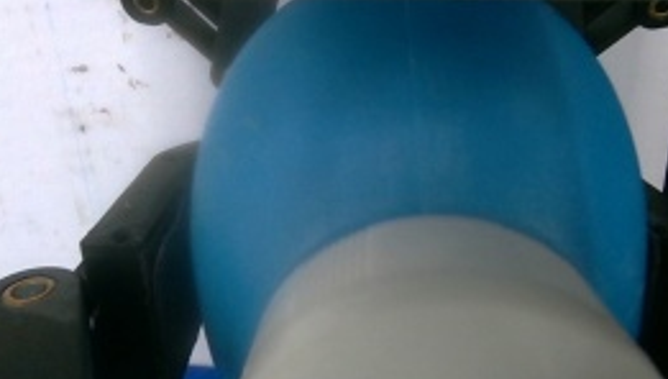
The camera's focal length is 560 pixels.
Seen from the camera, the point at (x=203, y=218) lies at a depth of 0.078 metres.
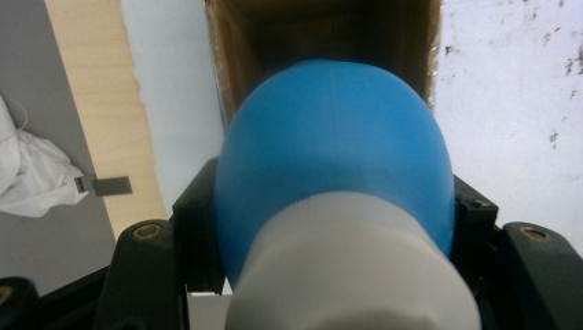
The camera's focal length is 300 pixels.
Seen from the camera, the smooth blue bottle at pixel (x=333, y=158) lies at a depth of 0.068 metres.
